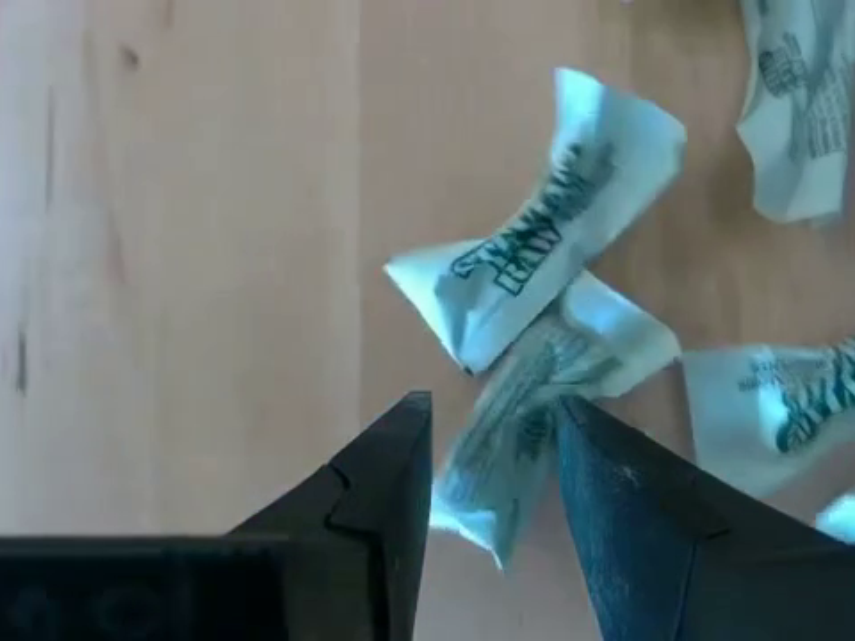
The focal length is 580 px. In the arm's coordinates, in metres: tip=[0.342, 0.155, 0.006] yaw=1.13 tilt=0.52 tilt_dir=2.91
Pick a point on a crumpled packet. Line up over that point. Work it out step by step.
Crumpled packet: at (481, 490)
Where the gripper would land: (503, 426)
Offset right in the image: about -0.004 m
Offset up in the image: about -0.012 m
Image right, in the arm's axes = (cos(yaw), sin(yaw)) = (cos(1.13), sin(1.13)) = (0.427, 0.904)
Image up, in the arm's axes = (-sin(yaw), cos(yaw)) = (-0.904, 0.427)
Move = offset right * image right + offset up * image up = -0.004 * (0.427, 0.904) + (-0.012) * (-0.904, 0.427) = (0.009, -0.009) m
Target = tip + move = (0.342, 0.155) + (0.009, -0.009) = (0.351, 0.146) m
Length of the move = sqrt(0.009^2 + (-0.009)^2) = 0.013 m
Lined up before moving (within 0.02 m)? 0.013 < 0.02, so yes
